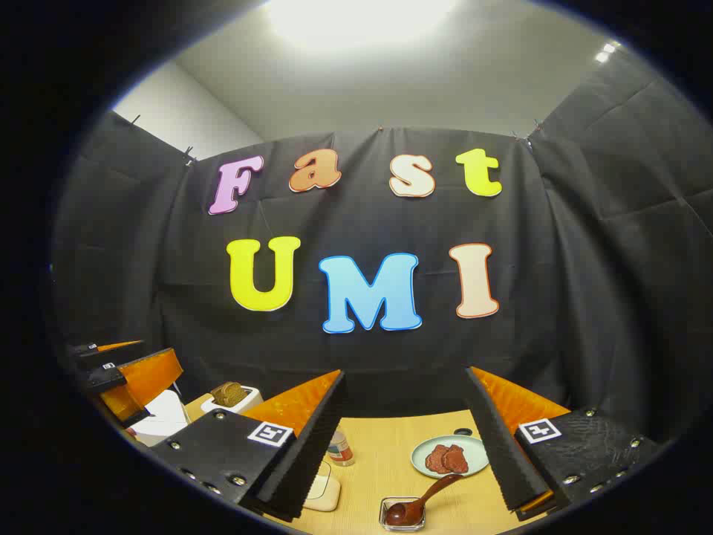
For the log: distance between point x=492, y=233 and point x=472, y=349 in centimetres? Number only.
Answer:
50.9
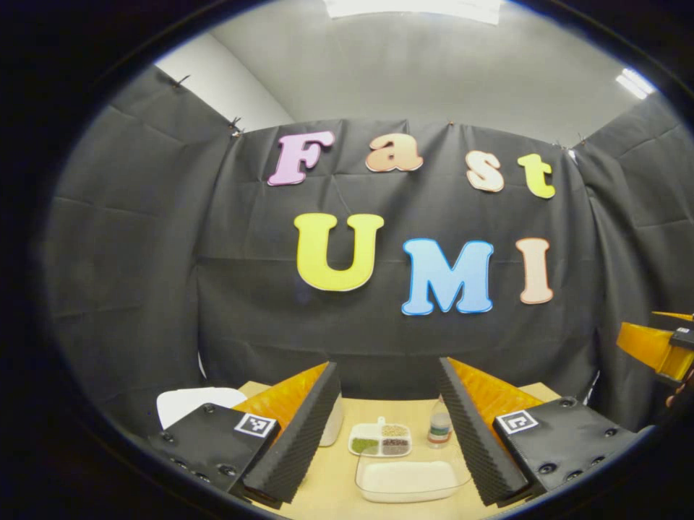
For the log: distance between point x=552, y=196 and point x=478, y=346 in centimetres? Number only.
Answer:
87.3
